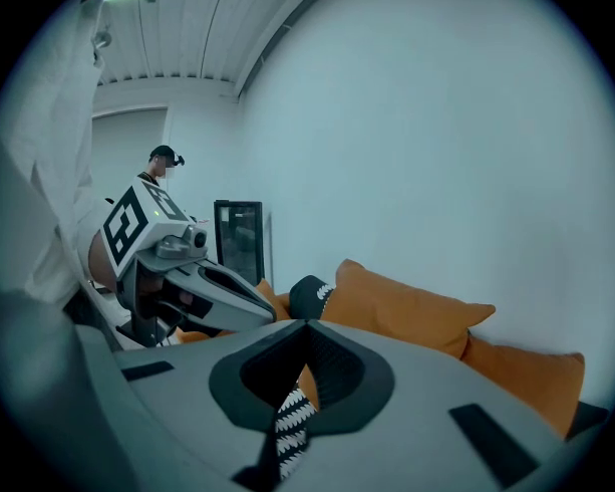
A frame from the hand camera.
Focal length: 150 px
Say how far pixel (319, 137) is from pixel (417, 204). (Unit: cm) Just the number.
54
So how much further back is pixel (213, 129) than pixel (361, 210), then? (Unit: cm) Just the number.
112
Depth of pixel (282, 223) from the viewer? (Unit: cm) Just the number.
100
